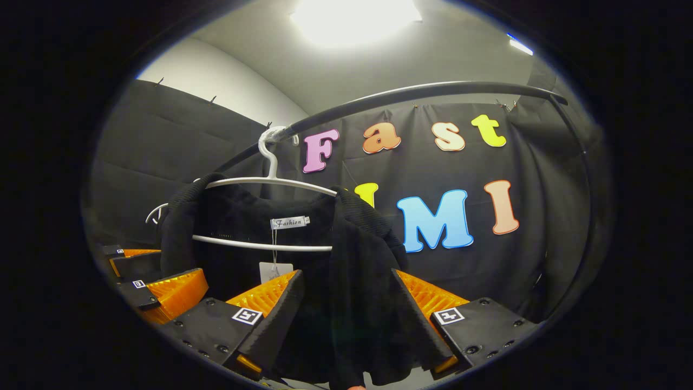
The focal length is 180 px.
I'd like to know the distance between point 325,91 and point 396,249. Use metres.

About 2.641 metres apart.

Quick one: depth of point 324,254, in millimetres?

Roughly 223 millimetres.

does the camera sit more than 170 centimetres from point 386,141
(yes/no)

No

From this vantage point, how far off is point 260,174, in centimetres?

Roughly 111.8 centimetres.

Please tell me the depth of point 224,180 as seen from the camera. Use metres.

Looks like 0.188 metres.

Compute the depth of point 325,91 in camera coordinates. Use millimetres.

It's about 2057 millimetres away.

